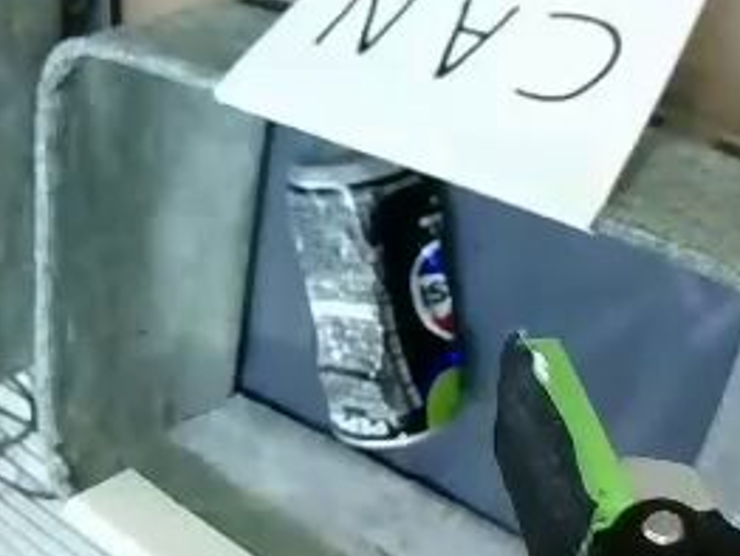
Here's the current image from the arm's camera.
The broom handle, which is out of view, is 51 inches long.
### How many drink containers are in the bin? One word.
One

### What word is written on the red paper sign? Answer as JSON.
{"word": "CAN", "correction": "the paper sign is white, not red"}

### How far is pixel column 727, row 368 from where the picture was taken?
353 mm

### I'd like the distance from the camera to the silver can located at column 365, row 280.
378 mm

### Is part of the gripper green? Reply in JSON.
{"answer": "yes"}

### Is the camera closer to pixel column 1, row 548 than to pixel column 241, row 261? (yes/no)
no

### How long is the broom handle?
51 inches

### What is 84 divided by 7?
It's 12

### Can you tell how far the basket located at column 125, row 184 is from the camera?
416 mm

